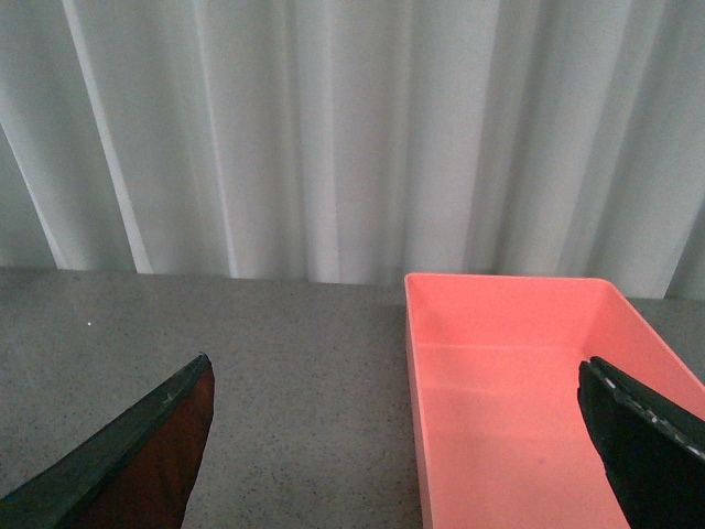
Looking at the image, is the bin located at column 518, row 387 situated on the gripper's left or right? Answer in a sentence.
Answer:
Horizontally, the bin located at column 518, row 387 is offset from the gripper to the right.
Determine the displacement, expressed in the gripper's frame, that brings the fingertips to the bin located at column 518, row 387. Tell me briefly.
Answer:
You'd move 7.0 inches right, 11.5 inches down and 11.3 inches forward.
